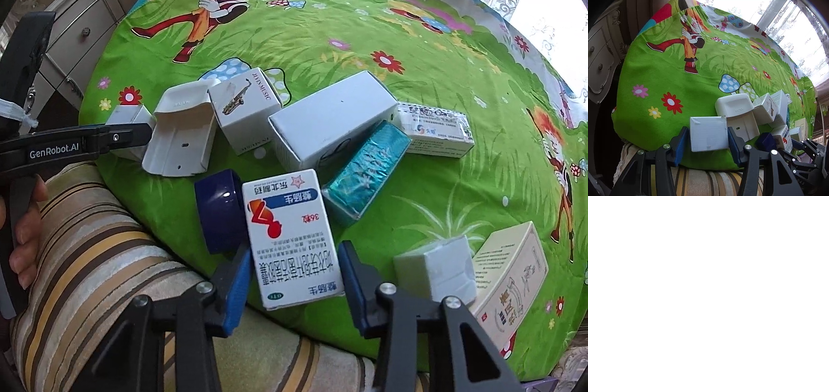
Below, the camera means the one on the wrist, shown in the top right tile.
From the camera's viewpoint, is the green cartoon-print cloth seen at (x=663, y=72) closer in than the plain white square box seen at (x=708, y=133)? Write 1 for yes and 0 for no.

0

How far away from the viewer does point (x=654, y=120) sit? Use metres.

Roughly 0.101 metres.

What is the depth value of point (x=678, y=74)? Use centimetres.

15.2 centimetres, roughly.

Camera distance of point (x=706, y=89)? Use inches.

6.4 inches from the camera.

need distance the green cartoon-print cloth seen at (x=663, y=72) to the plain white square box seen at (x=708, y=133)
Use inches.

4.4 inches or so.

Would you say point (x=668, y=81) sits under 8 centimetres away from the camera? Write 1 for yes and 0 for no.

0

